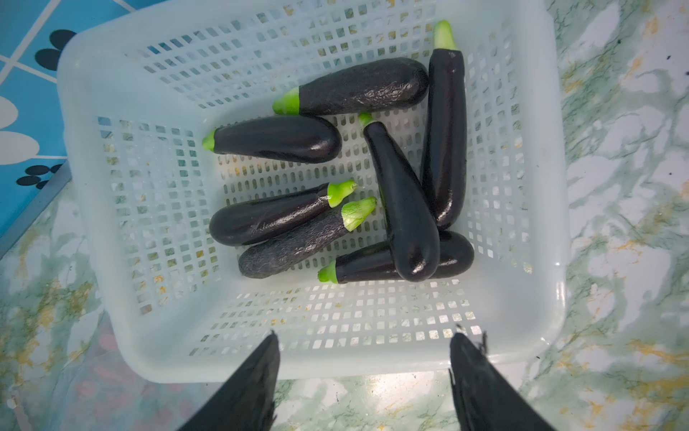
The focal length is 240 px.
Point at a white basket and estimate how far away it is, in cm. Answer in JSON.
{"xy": [190, 66], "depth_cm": 20.7}
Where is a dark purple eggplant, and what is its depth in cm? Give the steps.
Location: (443, 160)
Endpoints: (426, 124), (466, 125)
Span in pixels = sqrt((466 - 426)^2 + (125 - 124)^2) = 40 px
True span ≈ 3.4 cm
Depth = focal length * true span / span in pixels = 240 * 3.4 / 40 = 20.4 cm
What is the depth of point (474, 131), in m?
0.218
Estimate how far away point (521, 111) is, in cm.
16.3
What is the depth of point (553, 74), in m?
0.146
